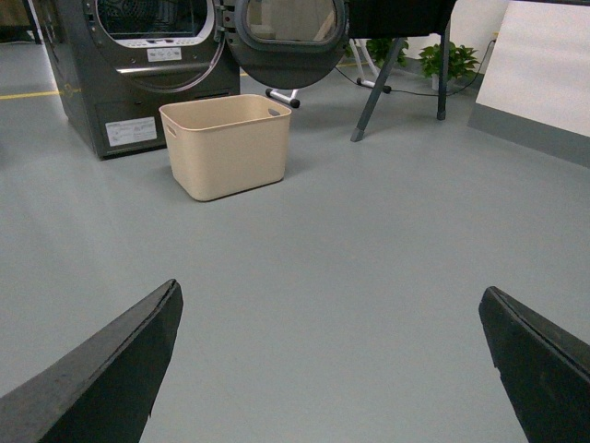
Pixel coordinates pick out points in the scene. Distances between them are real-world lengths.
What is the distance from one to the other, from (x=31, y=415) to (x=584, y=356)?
0.326ft

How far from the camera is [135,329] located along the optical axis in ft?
0.253

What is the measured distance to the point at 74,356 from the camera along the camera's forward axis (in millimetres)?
70

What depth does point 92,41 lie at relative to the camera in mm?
1172

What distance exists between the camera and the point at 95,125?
1.276 m

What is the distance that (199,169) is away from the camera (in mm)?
1102

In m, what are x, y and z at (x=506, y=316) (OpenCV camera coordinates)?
(0.051, 0.021, 0.088)

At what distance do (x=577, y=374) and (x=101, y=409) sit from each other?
0.294ft

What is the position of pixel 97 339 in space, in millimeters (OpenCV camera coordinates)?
(-40, 23, 75)

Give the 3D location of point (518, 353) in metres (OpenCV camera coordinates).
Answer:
(0.052, 0.029, 0.085)

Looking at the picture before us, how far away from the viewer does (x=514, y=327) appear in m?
0.085

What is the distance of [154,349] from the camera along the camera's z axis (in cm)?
8.5

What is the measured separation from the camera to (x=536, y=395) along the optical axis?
0.080 m

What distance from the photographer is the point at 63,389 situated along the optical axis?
0.061 metres
